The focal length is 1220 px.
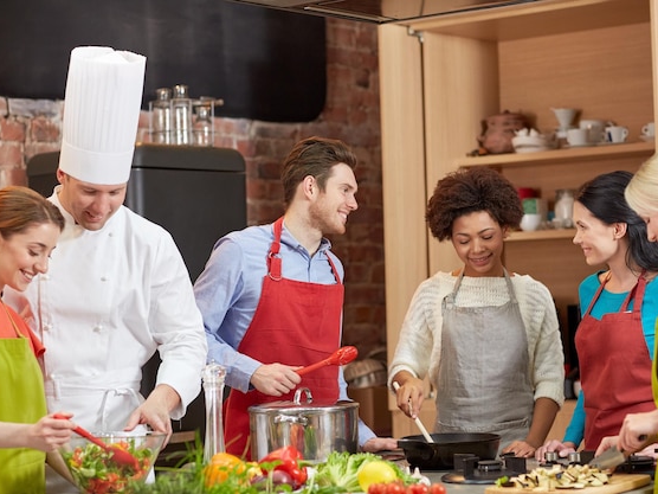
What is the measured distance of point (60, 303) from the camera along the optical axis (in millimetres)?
2722

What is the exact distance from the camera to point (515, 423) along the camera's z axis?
131 inches

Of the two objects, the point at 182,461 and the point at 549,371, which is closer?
the point at 182,461

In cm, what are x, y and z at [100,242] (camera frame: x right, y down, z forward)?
(-52, -1, 278)

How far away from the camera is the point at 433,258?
4660mm

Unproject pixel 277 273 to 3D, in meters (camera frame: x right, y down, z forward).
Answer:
(-0.14, 0.07, 3.30)

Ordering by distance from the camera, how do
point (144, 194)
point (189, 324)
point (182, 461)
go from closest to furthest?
1. point (182, 461)
2. point (189, 324)
3. point (144, 194)

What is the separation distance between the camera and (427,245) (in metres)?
4.67

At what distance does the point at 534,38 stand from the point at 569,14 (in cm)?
49

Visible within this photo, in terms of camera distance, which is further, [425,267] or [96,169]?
[425,267]

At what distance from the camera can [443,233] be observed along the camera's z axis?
3522 millimetres

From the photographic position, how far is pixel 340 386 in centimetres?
337

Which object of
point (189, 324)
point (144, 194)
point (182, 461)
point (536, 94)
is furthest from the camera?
point (536, 94)

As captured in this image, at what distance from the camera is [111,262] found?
278cm

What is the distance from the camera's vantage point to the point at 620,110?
15.7 ft

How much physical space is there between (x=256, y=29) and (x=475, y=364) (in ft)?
7.63

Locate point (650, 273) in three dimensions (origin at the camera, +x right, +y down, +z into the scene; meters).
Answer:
(0.84, 0.07, 3.20)

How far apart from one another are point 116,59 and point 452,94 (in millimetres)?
2232

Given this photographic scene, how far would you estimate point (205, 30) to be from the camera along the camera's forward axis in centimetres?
502

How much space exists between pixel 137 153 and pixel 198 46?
3.12 feet

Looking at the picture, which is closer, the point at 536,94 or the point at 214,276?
the point at 214,276

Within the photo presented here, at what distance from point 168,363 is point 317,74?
112 inches

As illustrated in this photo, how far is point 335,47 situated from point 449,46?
2.92 feet
